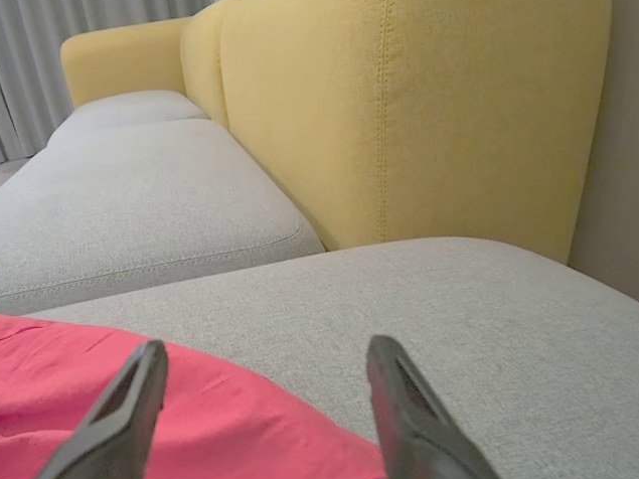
<question>What distance is the garment at (18, 415) from the camera at (cm)?</question>
<answer>21.7 cm</answer>
<question>What distance is the spot at pixel (143, 91) from the camera at (cm)?</question>
<answer>258.0 cm</answer>
<question>What distance is the spot at pixel (338, 29) from the camera at (cm)?</question>
<answer>62.6 cm</answer>
